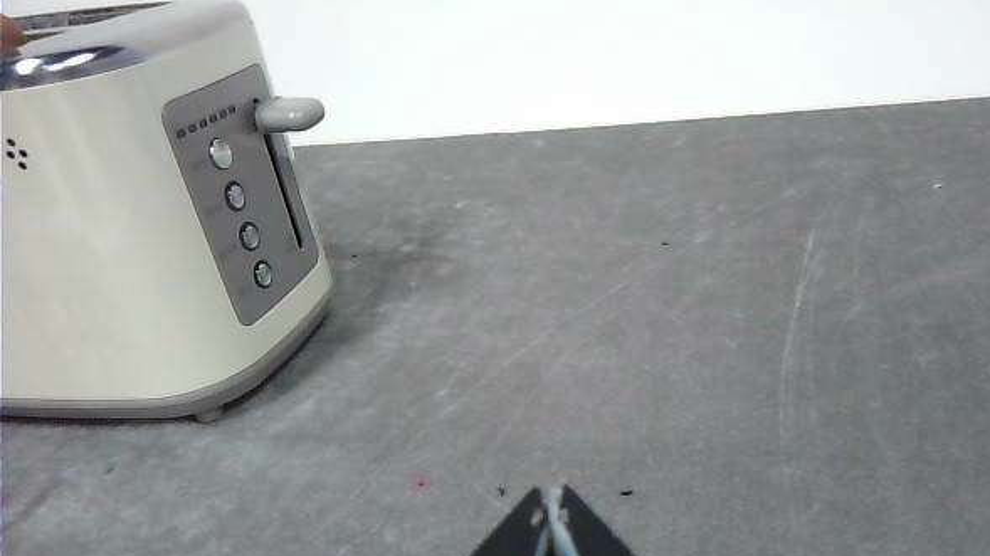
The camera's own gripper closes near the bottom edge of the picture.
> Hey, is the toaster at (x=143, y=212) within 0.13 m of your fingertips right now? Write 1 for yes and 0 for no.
0
